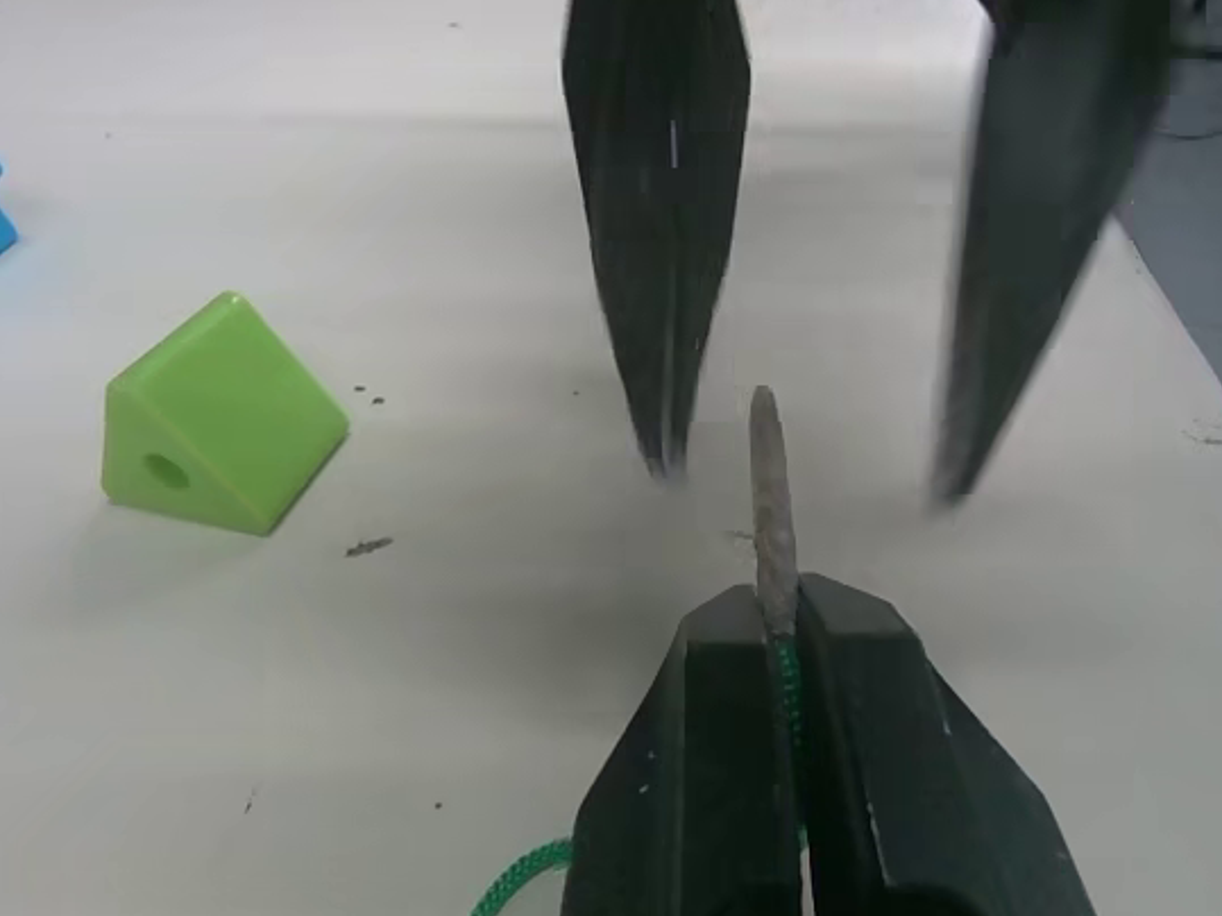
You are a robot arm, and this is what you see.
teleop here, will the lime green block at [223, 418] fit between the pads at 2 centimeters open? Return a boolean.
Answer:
False
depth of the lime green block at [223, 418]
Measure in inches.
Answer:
5.6
